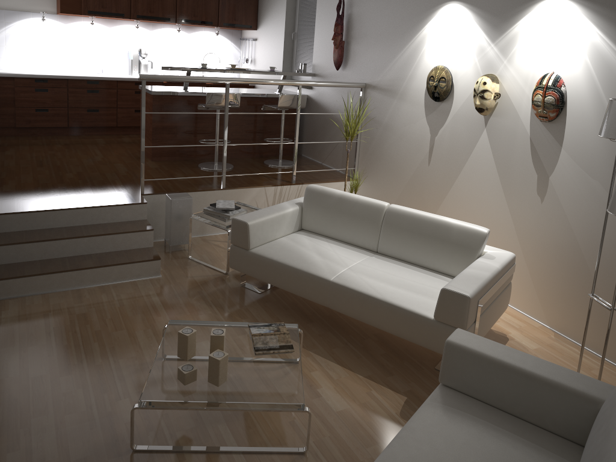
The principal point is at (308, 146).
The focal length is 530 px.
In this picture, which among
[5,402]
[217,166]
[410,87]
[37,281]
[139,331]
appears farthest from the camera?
[217,166]

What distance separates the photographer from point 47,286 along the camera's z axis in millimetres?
3689

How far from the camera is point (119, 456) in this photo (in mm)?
2301

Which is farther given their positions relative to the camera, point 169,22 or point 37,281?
point 169,22

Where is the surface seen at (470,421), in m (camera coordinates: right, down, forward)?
(0.65, 1.09, 2.09)

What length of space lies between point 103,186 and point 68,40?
3493 mm

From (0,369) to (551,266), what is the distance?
3473mm

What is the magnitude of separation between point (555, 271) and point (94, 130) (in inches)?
233

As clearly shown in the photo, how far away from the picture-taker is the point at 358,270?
3.47 m

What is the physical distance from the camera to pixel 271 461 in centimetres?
233

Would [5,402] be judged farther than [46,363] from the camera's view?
No

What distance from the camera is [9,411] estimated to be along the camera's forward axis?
2525 mm

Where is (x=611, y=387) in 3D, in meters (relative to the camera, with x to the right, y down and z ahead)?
(1.20, 0.95, 2.08)

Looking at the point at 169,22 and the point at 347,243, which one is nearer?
the point at 347,243

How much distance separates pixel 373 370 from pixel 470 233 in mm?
1075

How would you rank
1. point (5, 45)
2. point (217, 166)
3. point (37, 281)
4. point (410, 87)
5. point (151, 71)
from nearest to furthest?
point (37, 281) → point (410, 87) → point (217, 166) → point (5, 45) → point (151, 71)

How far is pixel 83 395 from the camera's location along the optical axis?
268cm

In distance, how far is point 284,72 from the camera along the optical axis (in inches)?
248

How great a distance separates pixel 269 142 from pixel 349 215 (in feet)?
9.19

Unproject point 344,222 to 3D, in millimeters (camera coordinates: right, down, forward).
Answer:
(279, 574, 3969)

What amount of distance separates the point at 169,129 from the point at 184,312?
2814 millimetres

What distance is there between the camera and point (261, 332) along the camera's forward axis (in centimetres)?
282

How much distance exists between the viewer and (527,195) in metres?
3.83
